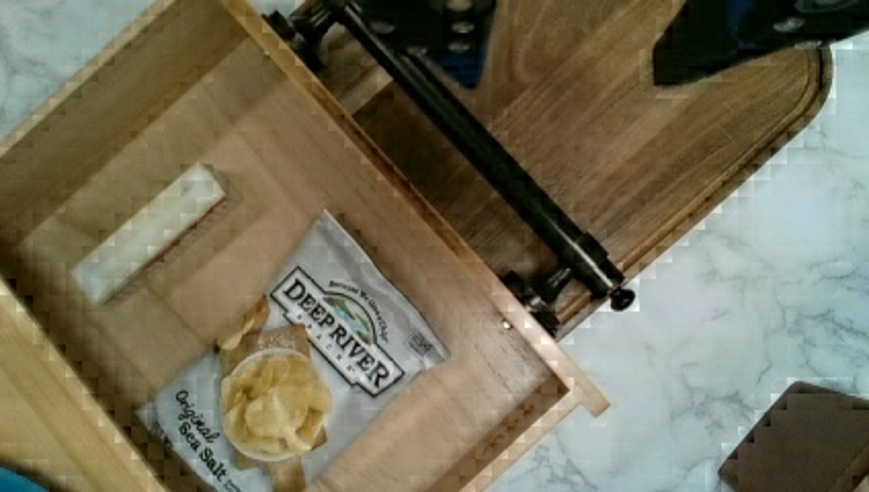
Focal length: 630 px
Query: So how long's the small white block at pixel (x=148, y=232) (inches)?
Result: about 4.5in
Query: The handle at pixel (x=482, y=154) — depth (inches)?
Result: about 15.2in
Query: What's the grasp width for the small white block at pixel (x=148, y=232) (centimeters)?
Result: about 2.9cm
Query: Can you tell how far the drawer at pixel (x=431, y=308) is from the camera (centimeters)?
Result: about 43.7cm
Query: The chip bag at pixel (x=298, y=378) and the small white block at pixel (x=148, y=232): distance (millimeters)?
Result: about 142mm
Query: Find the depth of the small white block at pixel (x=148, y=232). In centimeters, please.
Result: about 42.5cm
